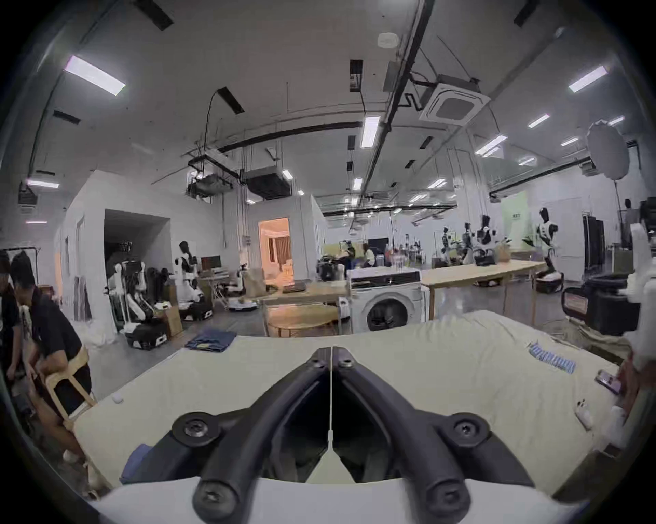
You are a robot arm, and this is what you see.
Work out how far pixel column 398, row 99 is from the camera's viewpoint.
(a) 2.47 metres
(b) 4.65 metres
(a) 2.47 metres
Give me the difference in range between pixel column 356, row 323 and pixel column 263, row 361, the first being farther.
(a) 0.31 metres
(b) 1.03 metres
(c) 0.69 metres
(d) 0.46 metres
(c) 0.69 metres
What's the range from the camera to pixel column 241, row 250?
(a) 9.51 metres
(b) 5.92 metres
(b) 5.92 metres
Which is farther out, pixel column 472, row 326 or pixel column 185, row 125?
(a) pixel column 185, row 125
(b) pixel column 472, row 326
(a) pixel column 185, row 125
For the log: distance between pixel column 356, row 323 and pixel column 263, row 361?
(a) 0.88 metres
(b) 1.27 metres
(a) 0.88 metres
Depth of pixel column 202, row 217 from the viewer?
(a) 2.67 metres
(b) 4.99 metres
(b) 4.99 metres
